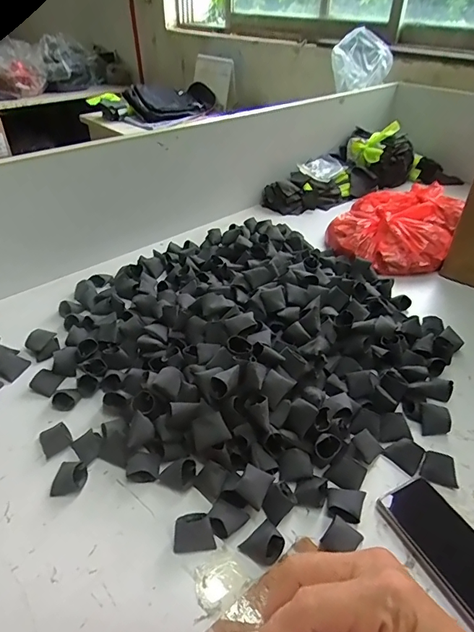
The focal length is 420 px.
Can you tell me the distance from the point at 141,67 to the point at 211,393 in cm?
248.2

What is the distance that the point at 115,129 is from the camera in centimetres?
182.1

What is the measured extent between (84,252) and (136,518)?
0.804 metres

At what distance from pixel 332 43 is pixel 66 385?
4.872 ft

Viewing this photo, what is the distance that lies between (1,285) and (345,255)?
2.727ft

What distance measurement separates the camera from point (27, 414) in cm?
60.4

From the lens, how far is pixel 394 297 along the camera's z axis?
2.664 ft

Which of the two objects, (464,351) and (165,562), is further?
(464,351)

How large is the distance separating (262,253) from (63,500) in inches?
21.86

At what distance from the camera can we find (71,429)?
587 mm

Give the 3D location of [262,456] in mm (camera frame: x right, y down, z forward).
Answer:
(32, 173, 522)

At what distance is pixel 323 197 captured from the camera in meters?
1.169

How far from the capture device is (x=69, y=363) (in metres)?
0.655

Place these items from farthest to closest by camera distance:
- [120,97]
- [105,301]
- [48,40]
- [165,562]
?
[48,40], [120,97], [105,301], [165,562]

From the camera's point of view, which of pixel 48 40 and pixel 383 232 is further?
pixel 48 40

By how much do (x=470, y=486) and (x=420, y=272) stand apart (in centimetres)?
49.1

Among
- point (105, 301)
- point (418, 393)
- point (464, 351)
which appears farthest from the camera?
point (105, 301)

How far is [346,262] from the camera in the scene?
87.7cm

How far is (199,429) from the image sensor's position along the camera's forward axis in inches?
20.43

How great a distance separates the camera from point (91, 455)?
0.541 meters

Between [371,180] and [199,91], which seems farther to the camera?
[199,91]

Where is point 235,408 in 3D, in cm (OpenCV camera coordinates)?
(-0.2, 11.7, 53.9)

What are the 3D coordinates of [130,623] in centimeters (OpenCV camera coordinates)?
(-10.3, 29.6, 40.9)
